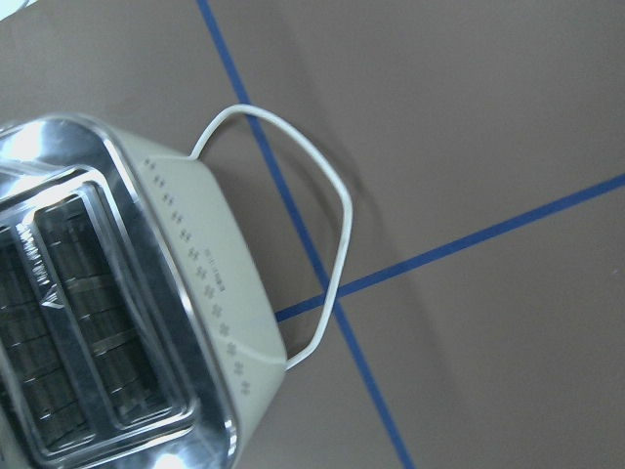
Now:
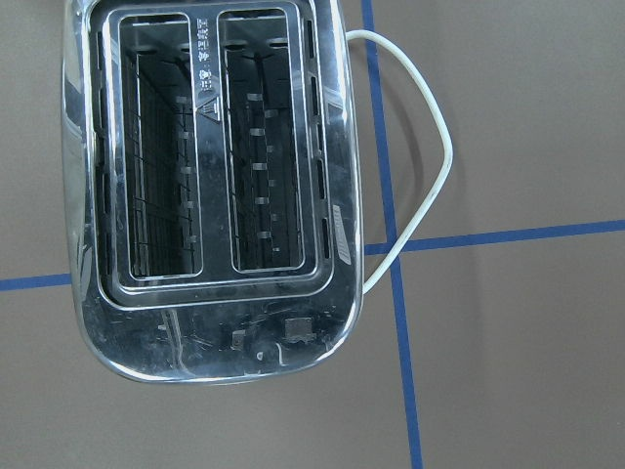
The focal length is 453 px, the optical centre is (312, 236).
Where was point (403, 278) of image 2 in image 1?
[351, 323]
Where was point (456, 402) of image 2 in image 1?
[434, 424]
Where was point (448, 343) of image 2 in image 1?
[410, 371]
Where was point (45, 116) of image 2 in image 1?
hidden
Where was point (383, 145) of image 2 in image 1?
[291, 203]
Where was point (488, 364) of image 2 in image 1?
[455, 380]
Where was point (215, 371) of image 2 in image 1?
out of view
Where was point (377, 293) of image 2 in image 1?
[329, 343]
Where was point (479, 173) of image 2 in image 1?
[389, 199]
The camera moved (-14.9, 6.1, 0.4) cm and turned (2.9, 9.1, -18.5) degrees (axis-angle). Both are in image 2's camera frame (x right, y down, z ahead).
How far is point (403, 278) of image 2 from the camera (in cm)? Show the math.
In image 1: (351, 323)
Lens distortion: small
Without the rotation = (351, 323) rotated by (-2.9, -9.1, 18.5) degrees = (246, 343)
Disparity in x = 246 − 403 = -157 px
Pixels from centre = 246 − 312 = -66 px
Depth = (focal length × move right − pixels from centre × move ahead) ÷ disparity = (453 × (-14.9) − (-66) × 0.4) ÷ (-157) = (-6749.7 − (-26.4)) ÷ (-157) = -6723.3 ÷ (-157) = 42.8 cm
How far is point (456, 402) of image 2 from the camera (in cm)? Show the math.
In image 1: (434, 424)
Lens distortion: small
Without the rotation = (434, 424) rotated by (-2.9, -9.1, 18.5) degrees = (293, 465)
Disparity in x = 293 − 456 = -163 px
Pixels from centre = 293 − 312 = -19 px
Depth = (focal length × move right − pixels from centre × move ahead) ÷ disparity = (453 × (-14.9) − (-19) × 0.4) ÷ (-163) = (-6749.7 − (-7.6)) ÷ (-163) = -6742.1 ÷ (-163) = 41.4 cm
